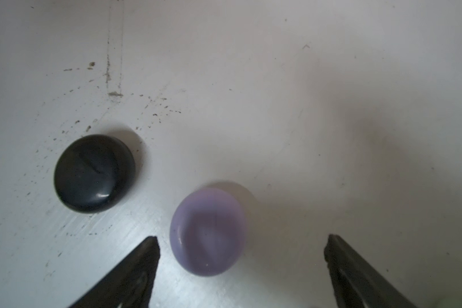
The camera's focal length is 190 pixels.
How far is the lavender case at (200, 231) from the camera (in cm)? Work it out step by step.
Actual size: about 4.7 cm
Opposite edges: (169, 231), (246, 231)
Size in the image = 246 - 169 = 77 px
Depth = focal length * actual size / size in the image = 190 * 4.7 / 77 = 11.6 cm
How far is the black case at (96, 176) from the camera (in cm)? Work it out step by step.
Actual size: about 4.7 cm
Opposite edges: (66, 148), (120, 198)
Size in the image = sqrt((120 - 66)^2 + (198 - 148)^2) = 74 px
Depth = focal length * actual size / size in the image = 190 * 4.7 / 74 = 12.1 cm
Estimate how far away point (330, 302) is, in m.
0.129
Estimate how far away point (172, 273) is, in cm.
13.1
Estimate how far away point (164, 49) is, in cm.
16.1
